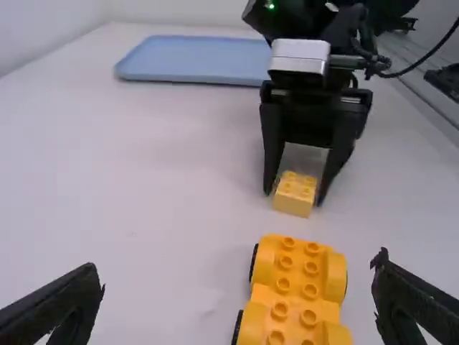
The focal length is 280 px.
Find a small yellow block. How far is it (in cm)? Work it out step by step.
Pixel: (294, 195)
Opposite edges: (289, 213), (299, 174)
Size in pixels = √((299 − 289)² + (213 − 174)²) = 40 px
Physical size ≈ 3.6 cm
Depth = focal length × physical size / size in pixels = 280 × 3.6 / 40 = 25.2 cm
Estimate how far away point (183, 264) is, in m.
0.20
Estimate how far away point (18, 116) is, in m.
0.36
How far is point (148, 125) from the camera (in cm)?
35.4
